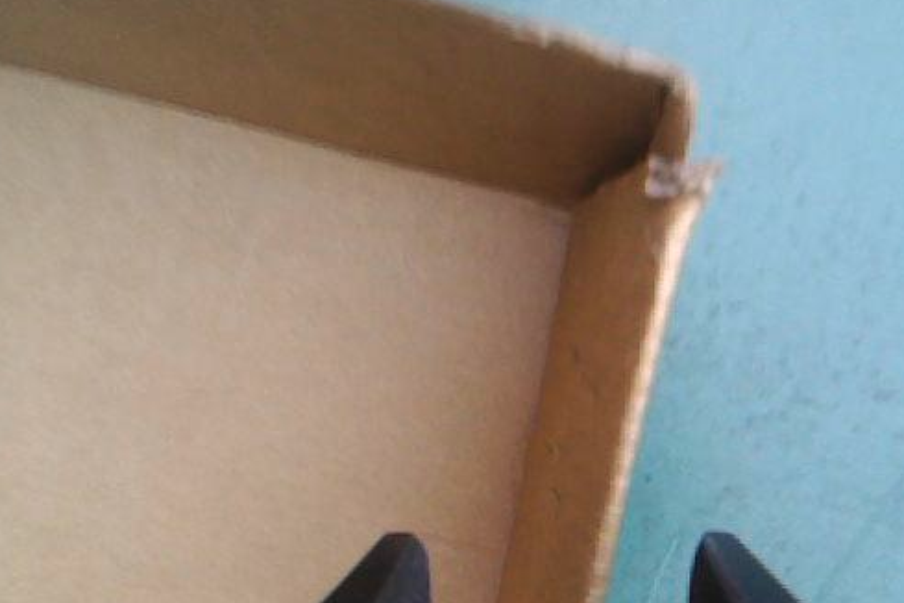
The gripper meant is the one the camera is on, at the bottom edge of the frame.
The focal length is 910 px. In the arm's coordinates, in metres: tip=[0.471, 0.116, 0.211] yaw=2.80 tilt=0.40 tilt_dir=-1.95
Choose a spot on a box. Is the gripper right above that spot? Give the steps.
Box: pixel (317, 243)
Where the gripper would land: (541, 503)
Gap right in the picture ≈ -0.060 m
Gap up in the picture ≈ 0.066 m
Picture right, in the arm's axes = (cos(yaw), sin(yaw)) = (cos(2.80), sin(2.80)) = (-0.942, 0.335)
Picture up, in the arm's axes = (-sin(yaw), cos(yaw)) = (-0.335, -0.942)
Move = gap right · picture right + gap up · picture up = -0.060 · (-0.942, 0.335) + 0.066 · (-0.335, -0.942) = (0.034, -0.082) m
Target = tip + move = (0.471, 0.116) + (0.034, -0.082) = (0.505, 0.034) m
Distance to move = √(0.034² + (-0.082)²) = 0.089 m
Lined up (within 0.02 m)? 0.089 ≥ 0.02, so no
